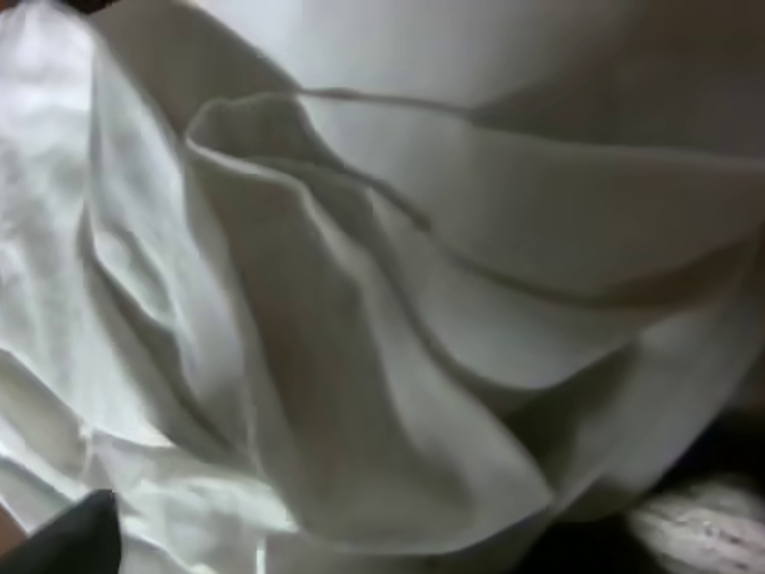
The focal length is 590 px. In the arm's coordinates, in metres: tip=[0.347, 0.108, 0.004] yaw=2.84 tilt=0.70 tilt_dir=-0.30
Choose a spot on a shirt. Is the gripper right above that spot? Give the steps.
Shirt: pixel (333, 363)
Going straight down, the gripper lands at: (374, 481)
Error right in the image ≈ 0.000 m
Error up in the image ≈ 0.030 m
Image right, in the arm's axes = (cos(yaw), sin(yaw)) = (cos(2.84), sin(2.84)) = (-0.955, 0.297)
Image up, in the arm's axes = (-sin(yaw), cos(yaw)) = (-0.297, -0.955)
Move = error right × image right + error up × image up = 0.000 × (-0.955, 0.297) + 0.030 × (-0.297, -0.955) = (-0.009, -0.029) m
Goal = tip + move = (0.347, 0.108) + (-0.009, -0.029) = (0.338, 0.079) m
Distance to move = √((-0.009)² + (-0.029)²) = 0.030 m
Lined up (within 0.02 m)? 0.030 ≥ 0.02, so no
